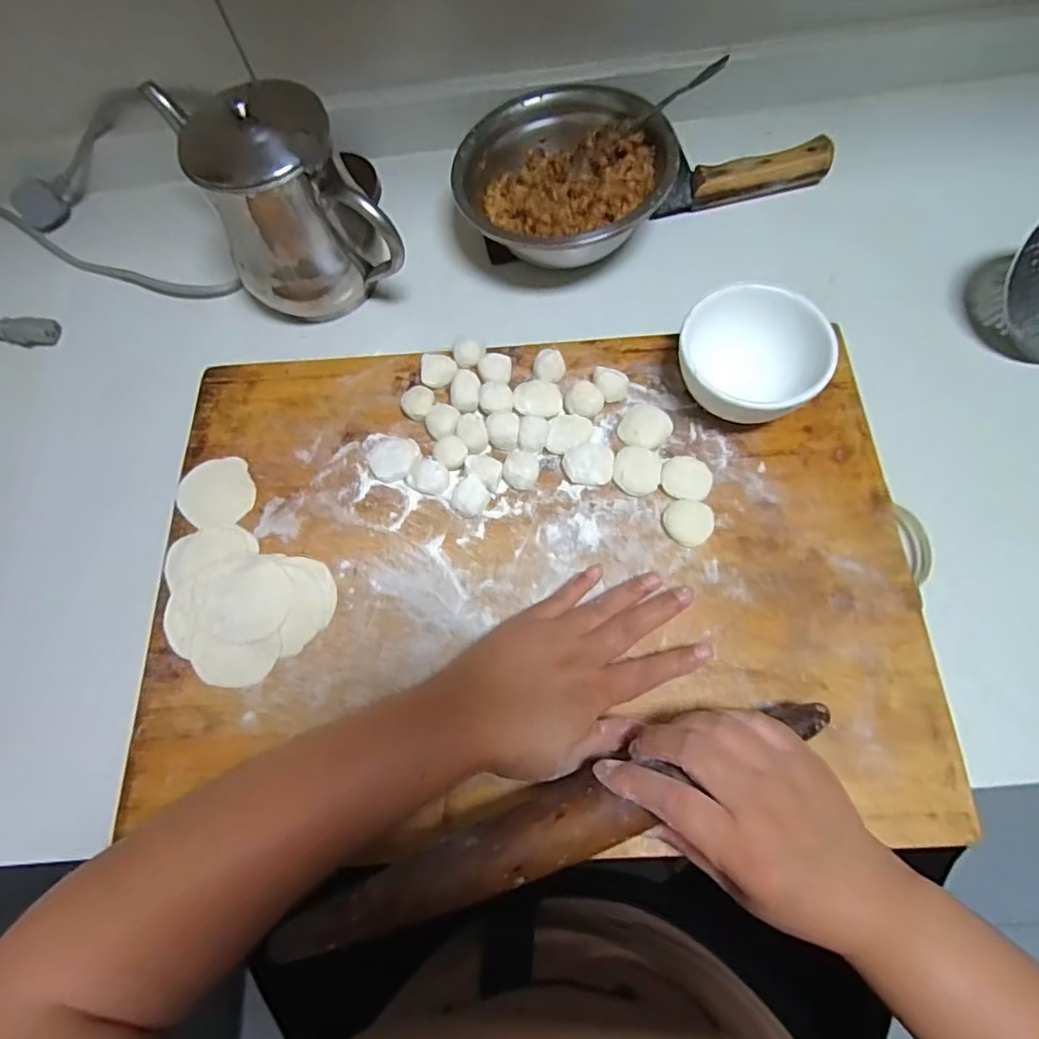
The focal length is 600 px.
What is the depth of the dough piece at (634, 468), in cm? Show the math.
Opposite edges: (637, 446), (637, 496)
Actual size ≈ 3.5 cm
Apparent size = 496 − 446 = 50 px
Depth = focal length × actual size ÷ apparent size = 600 × 3.5 ÷ 50 = 42.0 cm
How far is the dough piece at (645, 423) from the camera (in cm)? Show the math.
Opposite edges: (617, 426), (673, 426)
Actual size ≈ 4.0 cm
Apparent size = 673 − 617 = 56 px
Depth = focal length × actual size ÷ apparent size = 600 × 4.0 ÷ 56 = 42.9 cm
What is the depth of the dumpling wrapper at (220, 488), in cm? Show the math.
Opposite edges: (176, 493), (256, 493)
Actual size ≈ 5.8 cm
Apparent size = 256 − 176 = 80 px
Depth = focal length × actual size ÷ apparent size = 600 × 5.8 ÷ 80 = 43.5 cm
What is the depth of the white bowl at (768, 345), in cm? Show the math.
Opposite edges: (678, 353), (838, 353)
Actual size ≈ 10.9 cm
Apparent size = 838 − 678 = 160 px
Depth = focal length × actual size ÷ apparent size = 600 × 10.9 ÷ 160 = 40.9 cm
